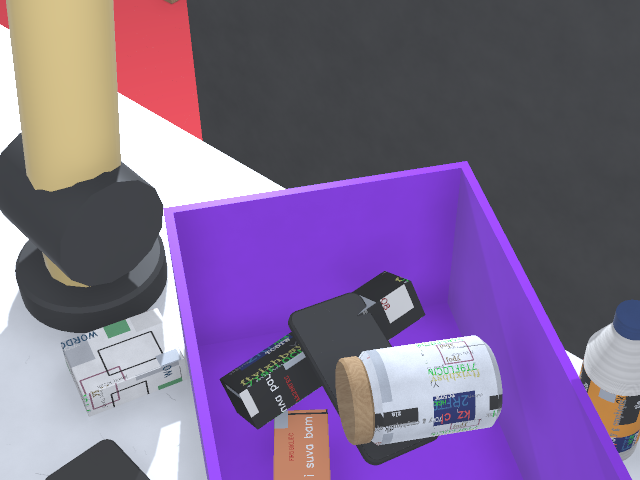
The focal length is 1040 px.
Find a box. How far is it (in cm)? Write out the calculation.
Position in the image: (124, 361)
Edges: (74, 379), (174, 341)
Apparent size = √((174 − 74)² + (379 − 341)²) = 107 px
Actual size ≈ 9.2 cm
Distance from the camera = focal length × actual size / apparent size = 1040 × 9.2 / 107 = 89.4 cm
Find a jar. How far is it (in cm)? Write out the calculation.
Position in the image: (418, 391)
Edges: (337, 403), (500, 377)
Apparent size = √((500 − 337)² + (403 − 377)²) = 165 px
Actual size ≈ 12.5 cm
Distance from the camera = focal length × actual size / apparent size = 1040 × 12.5 / 165 = 78.8 cm
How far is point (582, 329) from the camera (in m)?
1.471
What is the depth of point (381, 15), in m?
1.407
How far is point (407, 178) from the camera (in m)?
0.877
